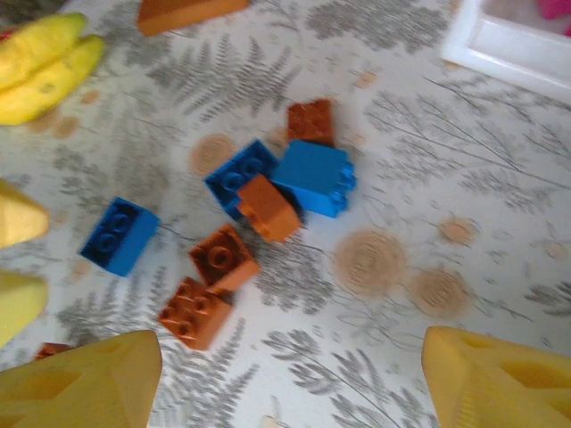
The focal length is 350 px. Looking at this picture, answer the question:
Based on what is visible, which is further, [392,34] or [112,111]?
[112,111]

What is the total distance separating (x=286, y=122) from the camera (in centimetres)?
24.2

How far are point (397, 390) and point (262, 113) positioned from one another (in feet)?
0.699

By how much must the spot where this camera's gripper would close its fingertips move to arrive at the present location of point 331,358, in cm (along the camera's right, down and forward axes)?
(2.3, 4.4, 9.8)

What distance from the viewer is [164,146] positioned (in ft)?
0.961

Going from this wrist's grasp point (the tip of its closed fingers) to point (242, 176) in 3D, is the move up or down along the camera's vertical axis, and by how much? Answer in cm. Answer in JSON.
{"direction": "up", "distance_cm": 6.1}

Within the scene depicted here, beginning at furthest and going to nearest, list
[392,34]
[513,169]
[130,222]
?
1. [392,34]
2. [130,222]
3. [513,169]

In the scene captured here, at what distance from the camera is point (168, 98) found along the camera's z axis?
31.8cm

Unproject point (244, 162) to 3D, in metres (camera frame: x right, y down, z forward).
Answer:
(-0.029, -0.035, 0.237)

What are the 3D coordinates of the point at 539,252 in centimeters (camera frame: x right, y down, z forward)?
(13.5, 2.1, 18.5)

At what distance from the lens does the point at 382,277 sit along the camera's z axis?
0.202 meters

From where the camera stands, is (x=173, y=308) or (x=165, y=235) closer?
(x=173, y=308)

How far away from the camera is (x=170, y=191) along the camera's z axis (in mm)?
271

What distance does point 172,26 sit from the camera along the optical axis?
1.170ft

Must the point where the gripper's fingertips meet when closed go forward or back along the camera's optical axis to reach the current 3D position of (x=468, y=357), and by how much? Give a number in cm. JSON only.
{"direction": "back", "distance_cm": 2.1}

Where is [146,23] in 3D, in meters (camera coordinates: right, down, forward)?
(-0.145, -0.195, 0.354)

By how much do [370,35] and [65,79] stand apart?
0.299m

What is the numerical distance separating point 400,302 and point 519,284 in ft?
0.203

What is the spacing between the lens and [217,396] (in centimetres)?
19.8

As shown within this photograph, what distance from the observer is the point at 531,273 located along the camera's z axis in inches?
7.17

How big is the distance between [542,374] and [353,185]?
0.155m

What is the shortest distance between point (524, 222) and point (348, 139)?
0.119m

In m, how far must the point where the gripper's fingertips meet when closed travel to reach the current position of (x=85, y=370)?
0.049

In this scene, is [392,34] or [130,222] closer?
[130,222]

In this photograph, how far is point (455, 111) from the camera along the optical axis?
233 mm

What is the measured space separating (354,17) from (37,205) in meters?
0.277

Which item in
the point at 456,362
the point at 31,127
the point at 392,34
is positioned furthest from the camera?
the point at 31,127
